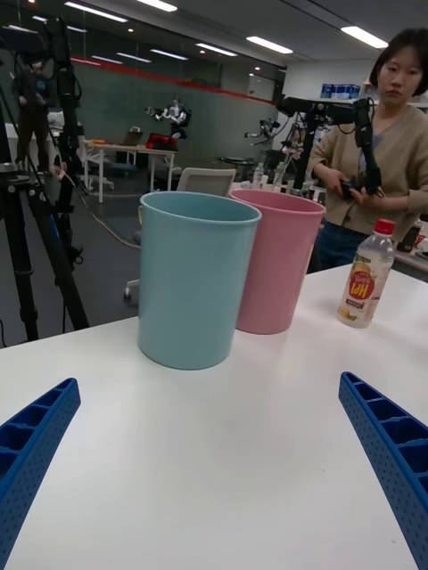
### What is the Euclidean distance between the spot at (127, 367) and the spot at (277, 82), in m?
Just about 6.277 m.

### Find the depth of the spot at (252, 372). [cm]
Close to 47.5 cm.

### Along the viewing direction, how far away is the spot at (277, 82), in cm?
Maybe 559.7 cm.

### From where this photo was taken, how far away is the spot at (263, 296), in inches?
About 21.2 in from the camera.

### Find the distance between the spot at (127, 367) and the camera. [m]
The spot at (127, 367) sits about 0.448 m away.

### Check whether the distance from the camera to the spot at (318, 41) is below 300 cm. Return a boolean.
False

